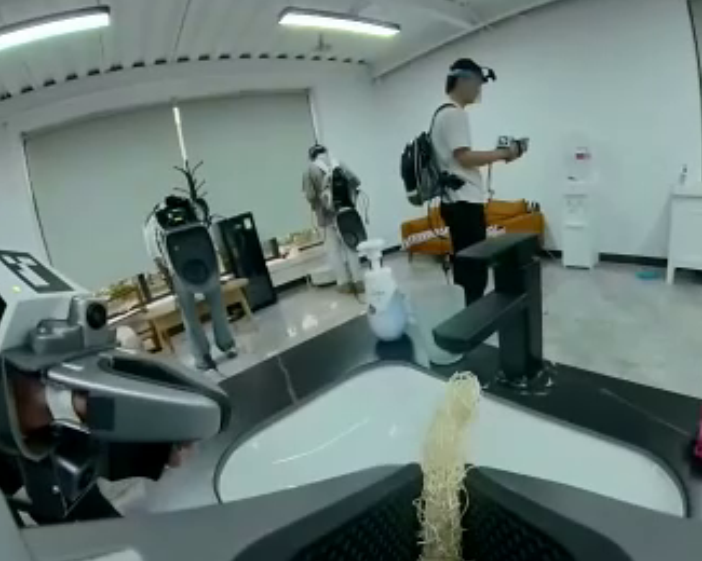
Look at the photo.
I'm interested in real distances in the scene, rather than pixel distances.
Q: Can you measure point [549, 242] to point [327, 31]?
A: around 3.52 m
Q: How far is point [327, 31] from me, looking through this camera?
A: around 3.39 m
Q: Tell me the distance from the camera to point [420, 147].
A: around 1.94 m
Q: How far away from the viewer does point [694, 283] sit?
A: around 1.66 m
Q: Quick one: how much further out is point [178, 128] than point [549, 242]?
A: around 0.52 m
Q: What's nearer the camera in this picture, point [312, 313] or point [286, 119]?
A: point [312, 313]
